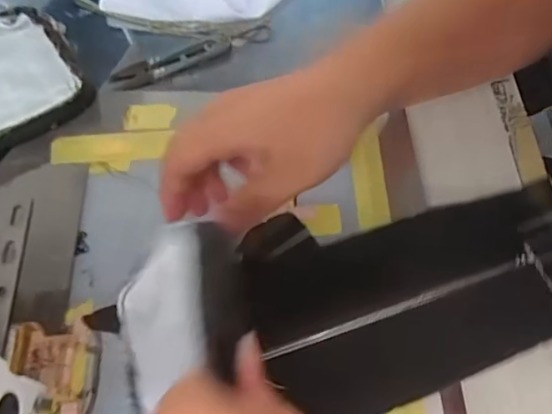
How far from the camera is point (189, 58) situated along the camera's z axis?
439 mm

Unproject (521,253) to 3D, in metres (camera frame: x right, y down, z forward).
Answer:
(0.190, 0.036, 0.351)

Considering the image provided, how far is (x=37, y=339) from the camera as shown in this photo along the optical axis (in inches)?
12.62

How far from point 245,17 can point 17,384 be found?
0.335m

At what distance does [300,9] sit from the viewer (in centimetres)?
45.2

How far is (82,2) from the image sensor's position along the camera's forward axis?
0.479 meters

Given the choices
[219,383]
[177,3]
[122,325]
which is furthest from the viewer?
[177,3]

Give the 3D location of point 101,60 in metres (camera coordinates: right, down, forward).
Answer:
(-0.161, -0.140, 0.487)

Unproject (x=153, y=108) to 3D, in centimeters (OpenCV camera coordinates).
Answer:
(-9.8, -8.2, 42.1)

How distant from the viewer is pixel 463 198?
0.377 meters

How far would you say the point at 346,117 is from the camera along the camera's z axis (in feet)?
0.961

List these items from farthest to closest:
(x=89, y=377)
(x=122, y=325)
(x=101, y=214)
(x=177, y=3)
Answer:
1. (x=177, y=3)
2. (x=101, y=214)
3. (x=89, y=377)
4. (x=122, y=325)

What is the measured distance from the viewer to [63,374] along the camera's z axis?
31.5 cm

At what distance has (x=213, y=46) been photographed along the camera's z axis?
1.432 feet

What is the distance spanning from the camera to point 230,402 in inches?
6.46

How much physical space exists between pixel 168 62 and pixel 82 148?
104mm

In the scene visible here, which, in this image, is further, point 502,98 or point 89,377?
point 502,98

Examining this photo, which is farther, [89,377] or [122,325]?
[89,377]

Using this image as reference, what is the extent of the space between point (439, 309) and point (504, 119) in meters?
0.194

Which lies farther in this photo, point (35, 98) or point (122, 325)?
point (35, 98)

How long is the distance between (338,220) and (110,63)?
0.922 feet

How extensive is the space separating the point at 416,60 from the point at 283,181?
118mm

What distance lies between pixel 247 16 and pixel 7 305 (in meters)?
0.292
